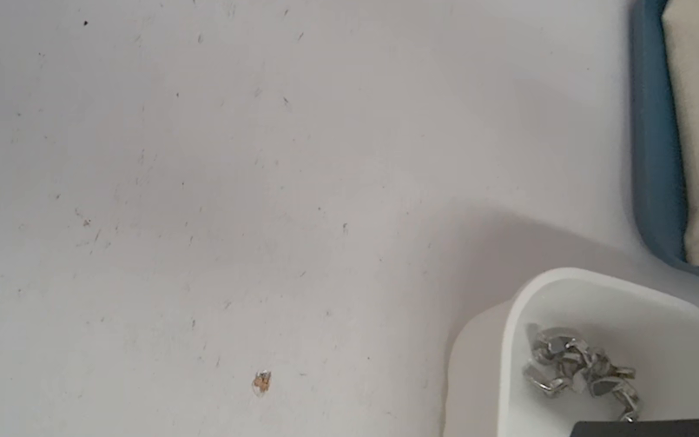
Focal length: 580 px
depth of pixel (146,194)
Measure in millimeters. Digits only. 297
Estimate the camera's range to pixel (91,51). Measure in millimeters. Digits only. 305
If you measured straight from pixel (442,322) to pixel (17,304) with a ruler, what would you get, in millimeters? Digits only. 239
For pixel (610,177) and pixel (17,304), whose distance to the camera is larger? pixel (610,177)
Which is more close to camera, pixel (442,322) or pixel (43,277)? pixel (43,277)
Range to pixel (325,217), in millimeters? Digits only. 347
